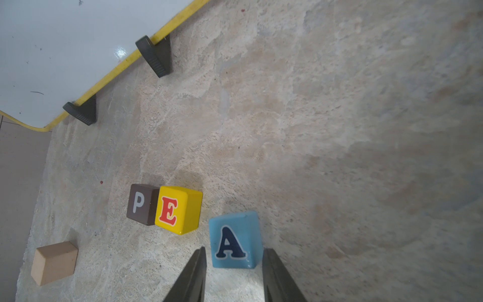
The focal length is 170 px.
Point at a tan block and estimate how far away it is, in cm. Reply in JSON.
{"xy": [54, 261], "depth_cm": 20.3}
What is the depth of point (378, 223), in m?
0.091
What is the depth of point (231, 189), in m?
0.133
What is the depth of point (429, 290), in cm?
8.0
